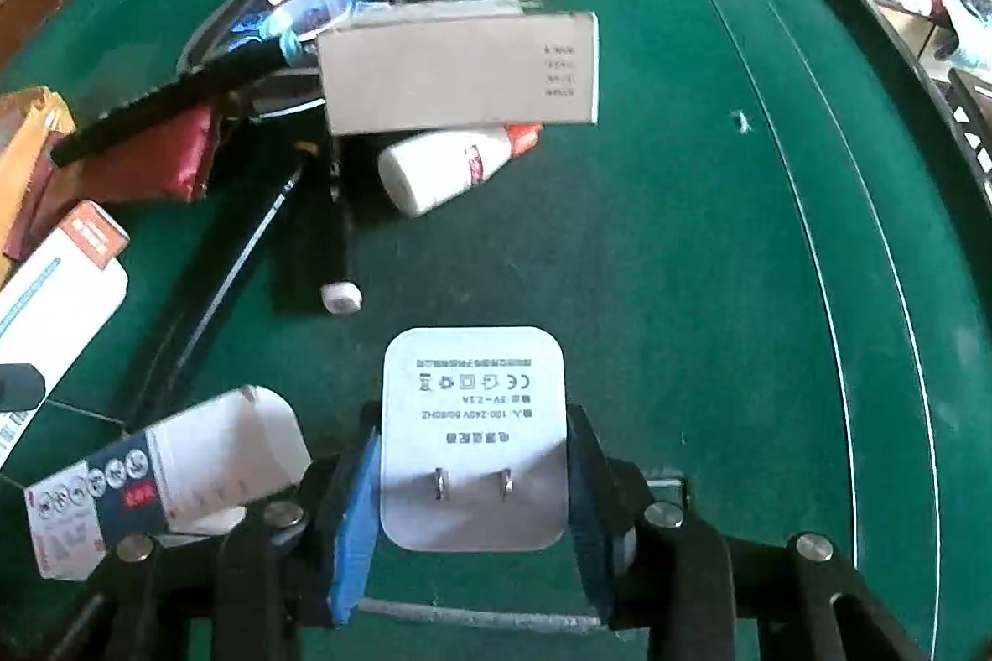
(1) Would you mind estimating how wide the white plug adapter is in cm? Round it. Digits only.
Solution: 4
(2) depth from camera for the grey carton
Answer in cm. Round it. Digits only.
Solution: 17
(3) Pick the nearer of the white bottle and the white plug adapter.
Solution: white plug adapter
